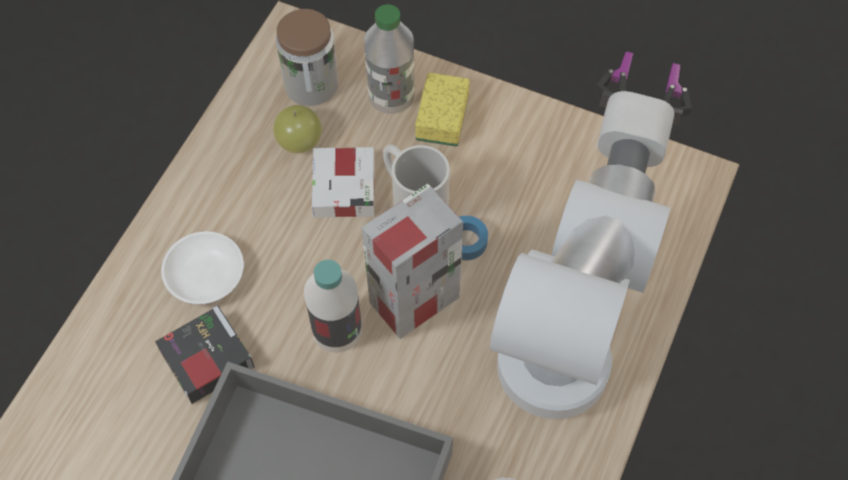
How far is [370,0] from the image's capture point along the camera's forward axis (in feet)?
8.82

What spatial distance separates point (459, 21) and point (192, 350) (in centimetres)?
152.3

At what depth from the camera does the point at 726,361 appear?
2.24 m

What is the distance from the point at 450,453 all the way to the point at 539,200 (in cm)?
35.6

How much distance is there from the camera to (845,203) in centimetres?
241.2

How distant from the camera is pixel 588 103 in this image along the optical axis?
2.54 metres

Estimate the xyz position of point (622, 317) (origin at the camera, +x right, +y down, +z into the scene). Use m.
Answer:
(0.235, 0.092, 1.364)

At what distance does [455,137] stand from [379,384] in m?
0.34

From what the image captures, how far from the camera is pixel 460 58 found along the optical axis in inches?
102.53

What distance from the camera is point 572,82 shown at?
2569 millimetres

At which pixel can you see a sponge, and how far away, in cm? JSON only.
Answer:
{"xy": [442, 109], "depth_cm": 146.9}

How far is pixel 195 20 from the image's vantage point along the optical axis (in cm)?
266.2

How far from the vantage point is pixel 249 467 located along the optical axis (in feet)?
4.18

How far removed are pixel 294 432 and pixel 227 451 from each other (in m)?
0.08

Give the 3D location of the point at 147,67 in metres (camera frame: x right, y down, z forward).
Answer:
(-0.622, -0.388, 2.596)

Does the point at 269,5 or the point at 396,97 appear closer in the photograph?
the point at 396,97

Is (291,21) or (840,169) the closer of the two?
(291,21)

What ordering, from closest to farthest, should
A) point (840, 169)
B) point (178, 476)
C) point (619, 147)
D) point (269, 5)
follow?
point (178, 476)
point (619, 147)
point (840, 169)
point (269, 5)
